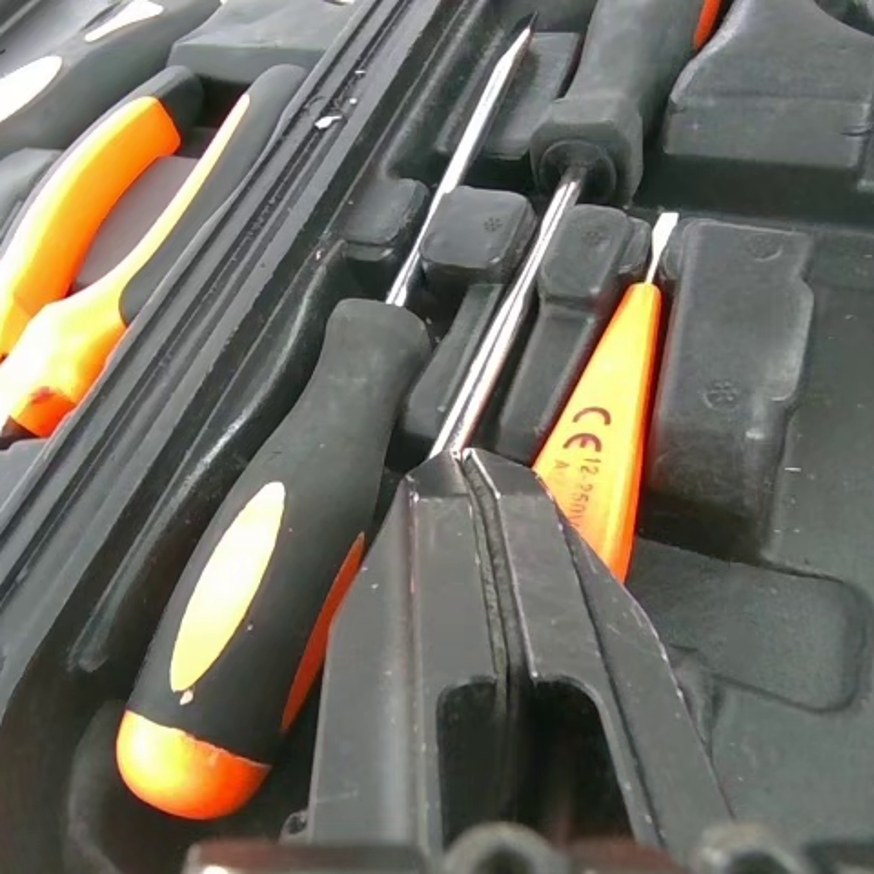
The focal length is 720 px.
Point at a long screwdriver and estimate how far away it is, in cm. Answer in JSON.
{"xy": [299, 528], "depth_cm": 10.2}
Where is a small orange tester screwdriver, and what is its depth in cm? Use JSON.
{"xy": [609, 410], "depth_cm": 10.5}
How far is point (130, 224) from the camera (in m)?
0.153
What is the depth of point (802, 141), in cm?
12.8
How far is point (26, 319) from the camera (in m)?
0.137
